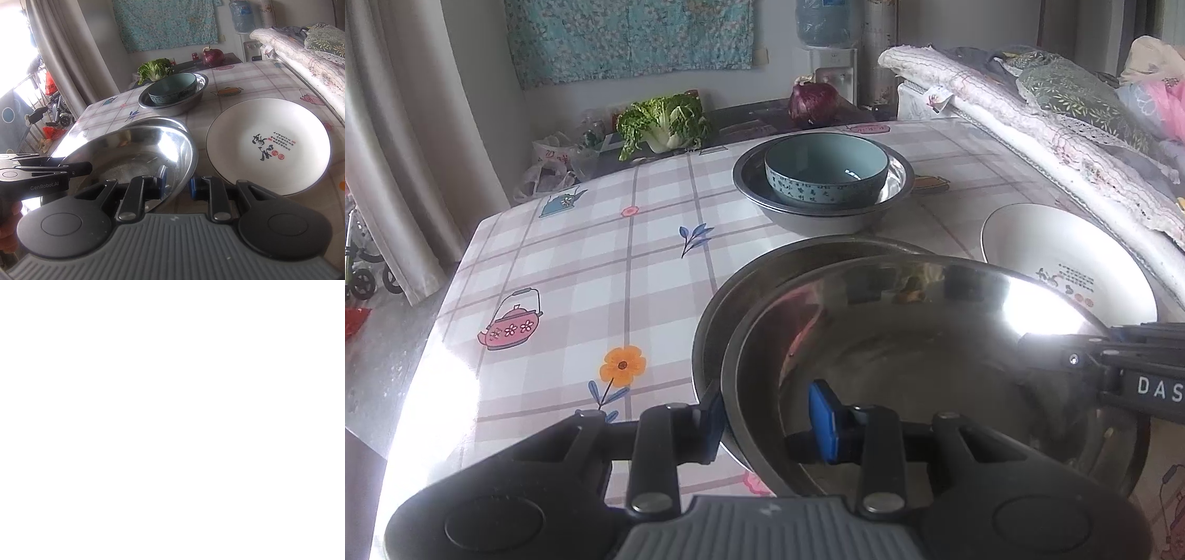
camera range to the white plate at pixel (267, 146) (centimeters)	20.5
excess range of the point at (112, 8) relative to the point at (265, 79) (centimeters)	121.2
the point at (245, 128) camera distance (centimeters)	24.5
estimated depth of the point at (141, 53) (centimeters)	199.4
